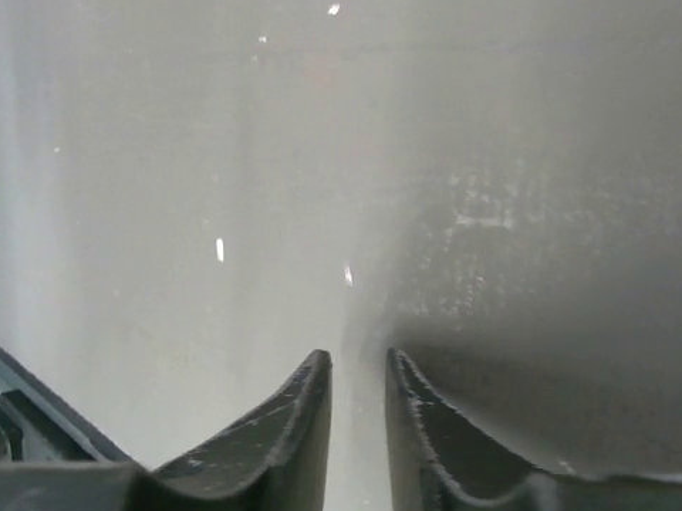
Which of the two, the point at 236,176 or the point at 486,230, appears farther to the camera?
the point at 236,176

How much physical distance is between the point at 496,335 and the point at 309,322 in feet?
0.211

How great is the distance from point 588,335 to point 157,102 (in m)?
0.178

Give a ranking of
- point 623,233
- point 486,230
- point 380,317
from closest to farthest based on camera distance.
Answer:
point 623,233 < point 486,230 < point 380,317

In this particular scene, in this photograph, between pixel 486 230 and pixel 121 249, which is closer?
pixel 486 230

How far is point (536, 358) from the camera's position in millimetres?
121

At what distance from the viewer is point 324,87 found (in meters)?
0.158

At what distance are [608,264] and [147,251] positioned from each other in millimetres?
186

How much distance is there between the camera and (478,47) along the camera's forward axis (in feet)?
0.409

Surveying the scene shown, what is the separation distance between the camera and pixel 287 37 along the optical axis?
0.545 feet

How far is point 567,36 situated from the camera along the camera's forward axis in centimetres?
11.1

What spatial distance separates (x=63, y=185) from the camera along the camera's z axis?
28.9cm

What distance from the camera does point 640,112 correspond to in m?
0.102

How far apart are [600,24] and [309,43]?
0.081 m

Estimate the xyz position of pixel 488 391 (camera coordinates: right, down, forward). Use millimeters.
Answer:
(35, 33, 131)

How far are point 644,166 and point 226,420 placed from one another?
16.8 centimetres

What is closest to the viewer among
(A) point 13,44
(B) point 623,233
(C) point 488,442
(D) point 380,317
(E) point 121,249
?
(C) point 488,442

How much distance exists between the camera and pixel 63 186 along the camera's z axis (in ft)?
0.949

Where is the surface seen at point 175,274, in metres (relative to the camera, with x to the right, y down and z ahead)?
(-0.065, 0.008, 0.224)

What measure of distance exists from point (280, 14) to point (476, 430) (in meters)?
0.132

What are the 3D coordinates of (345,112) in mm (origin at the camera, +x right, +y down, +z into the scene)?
(2, -39, 153)

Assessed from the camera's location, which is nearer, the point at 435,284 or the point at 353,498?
the point at 435,284

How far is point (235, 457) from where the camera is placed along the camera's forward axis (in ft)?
0.257
